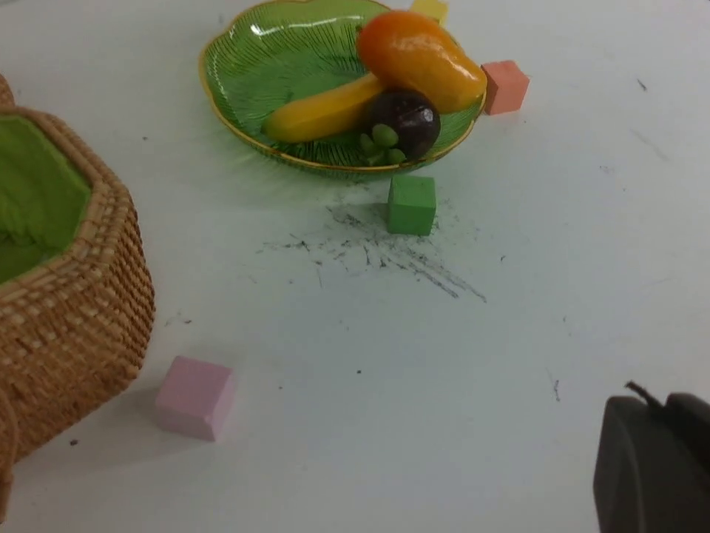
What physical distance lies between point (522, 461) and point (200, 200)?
309 millimetres

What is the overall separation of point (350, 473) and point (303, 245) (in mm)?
181

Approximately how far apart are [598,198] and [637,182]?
50 mm

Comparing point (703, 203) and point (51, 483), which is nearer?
point (51, 483)

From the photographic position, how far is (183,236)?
20.14 inches

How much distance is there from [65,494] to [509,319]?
0.31 m

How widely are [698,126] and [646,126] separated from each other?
5.7 centimetres

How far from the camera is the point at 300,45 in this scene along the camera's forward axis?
643mm

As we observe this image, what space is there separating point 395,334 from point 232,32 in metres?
0.32

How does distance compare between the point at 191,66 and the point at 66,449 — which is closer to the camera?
the point at 66,449

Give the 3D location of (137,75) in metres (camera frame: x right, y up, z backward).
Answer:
(-0.196, 0.172, -0.623)

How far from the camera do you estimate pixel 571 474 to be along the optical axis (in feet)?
1.37

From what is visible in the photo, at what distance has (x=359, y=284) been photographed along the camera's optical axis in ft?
1.63

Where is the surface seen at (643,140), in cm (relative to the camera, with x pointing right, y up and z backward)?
(27.8, 12.2, -63.3)

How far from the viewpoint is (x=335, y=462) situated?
41.7 centimetres

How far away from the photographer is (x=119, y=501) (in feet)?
1.28

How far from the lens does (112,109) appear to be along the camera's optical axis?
0.59 meters

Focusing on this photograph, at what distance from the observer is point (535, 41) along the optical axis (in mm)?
723

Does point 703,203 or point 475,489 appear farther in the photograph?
point 703,203

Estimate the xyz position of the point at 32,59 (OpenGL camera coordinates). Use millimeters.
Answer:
(-289, 186, -625)

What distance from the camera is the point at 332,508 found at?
0.40 m
